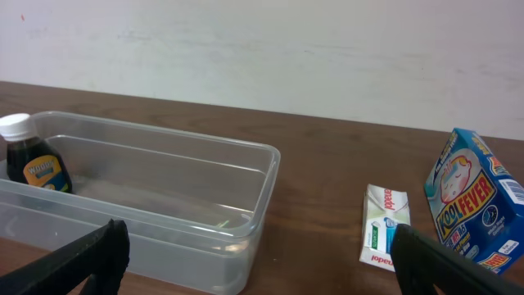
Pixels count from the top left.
Is the gripper going to be short of the bottle even after moving 10 centimeters in the direction it points?
(A) No
(B) Yes
Answer: B
How far should the end effector advance along its axis to be level with the white ribbed cap?
(A) 19.0 centimeters
(B) 27.9 centimeters
Answer: A
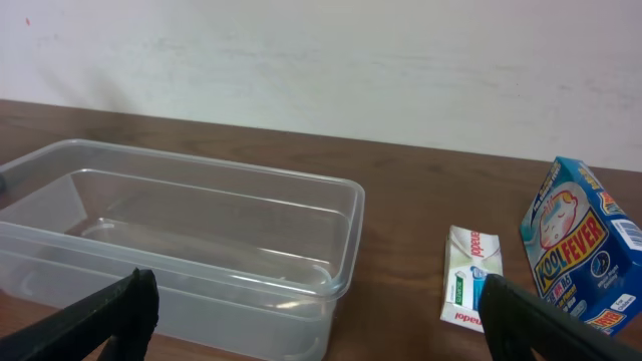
Is the gripper going to be short of the container at (242, 231) even after moving 50 centimeters in the direction it points?
(A) Yes
(B) No
Answer: B
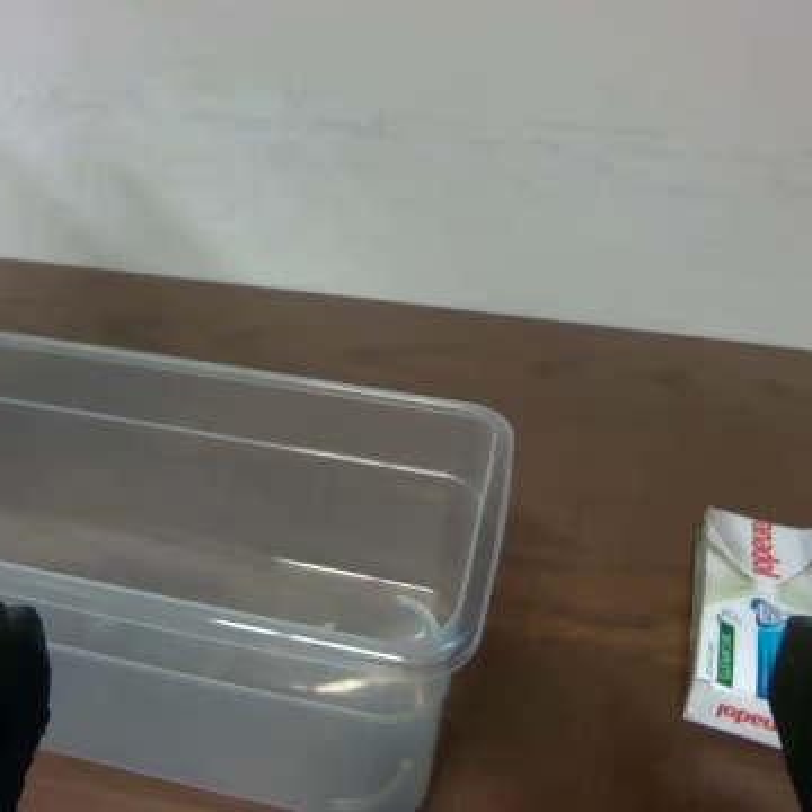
Is the gripper going to be short of the container at (237, 519) even after moving 30 centimeters in the direction it points?
(A) Yes
(B) No
Answer: B
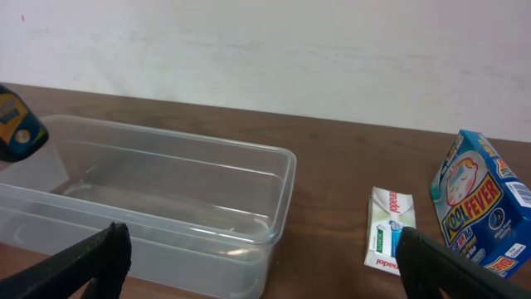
Is the gripper going to be short of the bottle even after moving 42 centimeters in the direction it points?
(A) No
(B) Yes
Answer: A
